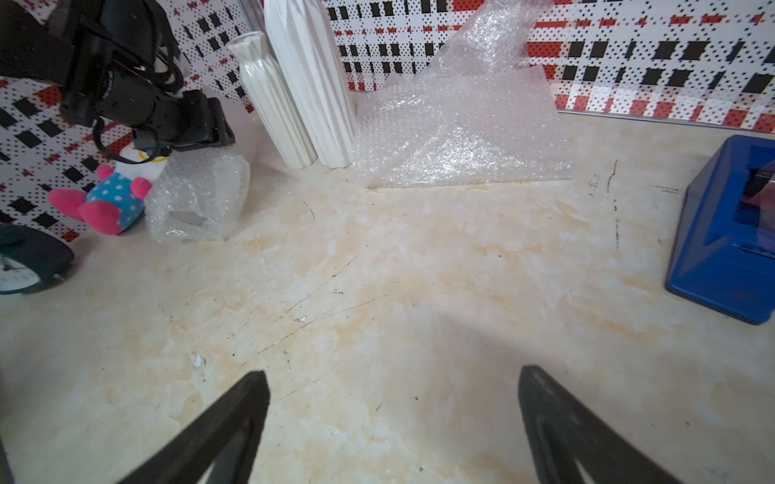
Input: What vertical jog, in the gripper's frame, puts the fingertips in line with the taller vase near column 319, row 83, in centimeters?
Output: 9.9 centimeters up
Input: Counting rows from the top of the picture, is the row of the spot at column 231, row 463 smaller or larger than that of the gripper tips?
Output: larger
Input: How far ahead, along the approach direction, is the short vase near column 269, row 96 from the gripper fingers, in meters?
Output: 0.369 meters
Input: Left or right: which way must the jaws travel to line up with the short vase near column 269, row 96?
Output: left
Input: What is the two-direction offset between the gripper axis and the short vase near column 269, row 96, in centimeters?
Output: 17.8 centimeters to the left and 8.4 centimeters up
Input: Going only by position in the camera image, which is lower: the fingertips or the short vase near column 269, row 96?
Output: the fingertips
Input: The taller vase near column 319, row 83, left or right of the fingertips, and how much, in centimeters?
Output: 9.9 centimeters to the left
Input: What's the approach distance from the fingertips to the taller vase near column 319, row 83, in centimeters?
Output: 34.8 centimeters
